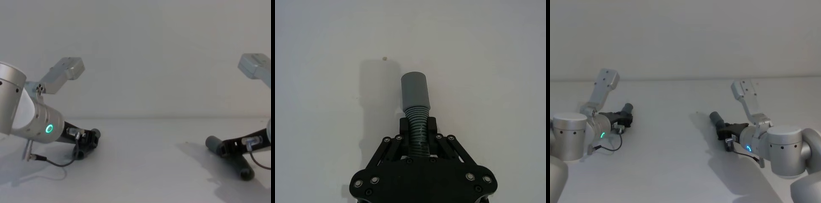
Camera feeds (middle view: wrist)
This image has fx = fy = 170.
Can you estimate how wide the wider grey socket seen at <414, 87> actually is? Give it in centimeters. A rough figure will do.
around 3 cm
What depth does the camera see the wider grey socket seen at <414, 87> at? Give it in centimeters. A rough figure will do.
around 17 cm
